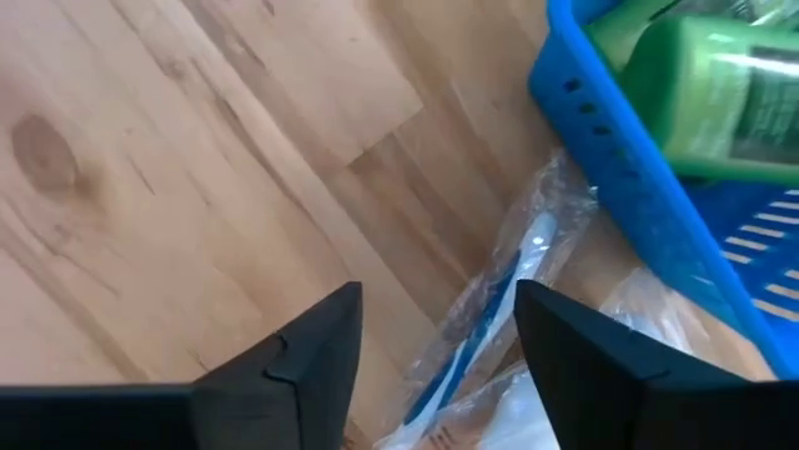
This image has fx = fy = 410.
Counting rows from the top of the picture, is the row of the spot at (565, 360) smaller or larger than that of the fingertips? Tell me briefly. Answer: The row number is larger for the spot at (565, 360).
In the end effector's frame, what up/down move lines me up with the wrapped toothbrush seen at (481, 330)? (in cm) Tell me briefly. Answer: Go 2.8 cm down.
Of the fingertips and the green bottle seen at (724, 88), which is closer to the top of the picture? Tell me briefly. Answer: The green bottle seen at (724, 88) is nearer the top of the picture than the fingertips.
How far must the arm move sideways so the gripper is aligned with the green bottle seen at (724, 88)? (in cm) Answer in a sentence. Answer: The off-center distance of the green bottle seen at (724, 88) from the gripper centerline is 6.3 cm right.
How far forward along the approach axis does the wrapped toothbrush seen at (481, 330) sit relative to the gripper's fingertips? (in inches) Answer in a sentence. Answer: The approach-axis offset between the TCP and the wrapped toothbrush seen at (481, 330) is 0.9 in.
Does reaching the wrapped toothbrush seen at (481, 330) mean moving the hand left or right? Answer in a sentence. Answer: To line up with the wrapped toothbrush seen at (481, 330), the gripper must shift right.
